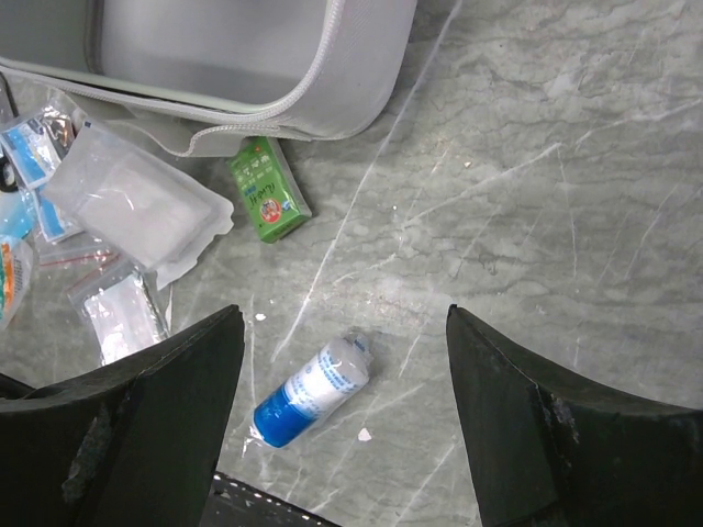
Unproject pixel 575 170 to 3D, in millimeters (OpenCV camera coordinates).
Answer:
(109, -46, 217)

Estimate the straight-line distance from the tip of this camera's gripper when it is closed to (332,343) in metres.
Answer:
0.117

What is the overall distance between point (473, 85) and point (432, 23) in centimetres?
4.2

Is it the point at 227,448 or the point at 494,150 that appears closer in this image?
the point at 494,150

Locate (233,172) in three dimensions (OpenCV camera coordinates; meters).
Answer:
(-0.082, -0.057, 0.279)

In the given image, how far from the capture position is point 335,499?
0.972 ft

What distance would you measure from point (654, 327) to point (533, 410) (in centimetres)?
18.0

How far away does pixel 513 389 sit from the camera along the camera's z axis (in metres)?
0.084

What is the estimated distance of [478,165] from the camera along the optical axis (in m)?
0.235

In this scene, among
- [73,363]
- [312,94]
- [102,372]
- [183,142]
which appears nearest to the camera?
[102,372]

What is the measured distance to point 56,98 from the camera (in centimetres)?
36.0

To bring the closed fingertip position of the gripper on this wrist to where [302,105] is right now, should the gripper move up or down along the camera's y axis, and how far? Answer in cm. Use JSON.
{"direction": "up", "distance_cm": 8.6}

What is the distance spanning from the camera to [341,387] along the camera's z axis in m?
0.252

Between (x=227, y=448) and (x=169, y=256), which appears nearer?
(x=169, y=256)

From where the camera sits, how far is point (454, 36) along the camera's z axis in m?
0.232

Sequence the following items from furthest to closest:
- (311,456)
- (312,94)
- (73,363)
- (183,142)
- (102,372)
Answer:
(73,363)
(311,456)
(183,142)
(312,94)
(102,372)

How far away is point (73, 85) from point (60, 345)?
26.8 cm

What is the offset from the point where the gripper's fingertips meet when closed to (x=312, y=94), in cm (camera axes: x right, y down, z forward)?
(-1.5, -9.0, 3.6)

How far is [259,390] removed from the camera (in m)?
0.311

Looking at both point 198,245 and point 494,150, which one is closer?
point 494,150

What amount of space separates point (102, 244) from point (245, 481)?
0.737 feet

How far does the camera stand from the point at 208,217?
11.39 inches

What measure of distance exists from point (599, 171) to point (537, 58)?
0.065 m

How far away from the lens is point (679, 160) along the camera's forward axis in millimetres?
200

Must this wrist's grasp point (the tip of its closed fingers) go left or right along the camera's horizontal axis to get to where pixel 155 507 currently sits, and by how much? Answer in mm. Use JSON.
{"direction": "left", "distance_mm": 36}

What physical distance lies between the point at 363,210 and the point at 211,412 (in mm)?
170

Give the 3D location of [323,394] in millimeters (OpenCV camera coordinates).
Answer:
(-22, 79, 256)
